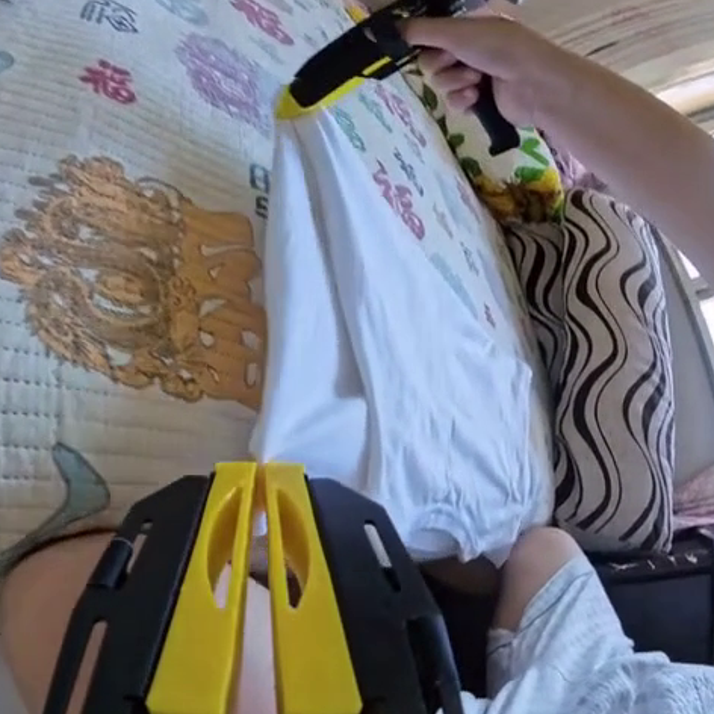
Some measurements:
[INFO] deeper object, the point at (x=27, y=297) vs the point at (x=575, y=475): the point at (x=575, y=475)
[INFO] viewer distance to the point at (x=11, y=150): 18.1 centimeters
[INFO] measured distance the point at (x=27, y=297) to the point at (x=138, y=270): 7.1 centimeters
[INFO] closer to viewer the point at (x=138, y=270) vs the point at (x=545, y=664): the point at (x=138, y=270)
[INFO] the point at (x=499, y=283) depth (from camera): 99.2 centimeters
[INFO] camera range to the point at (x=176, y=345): 21.7 centimeters
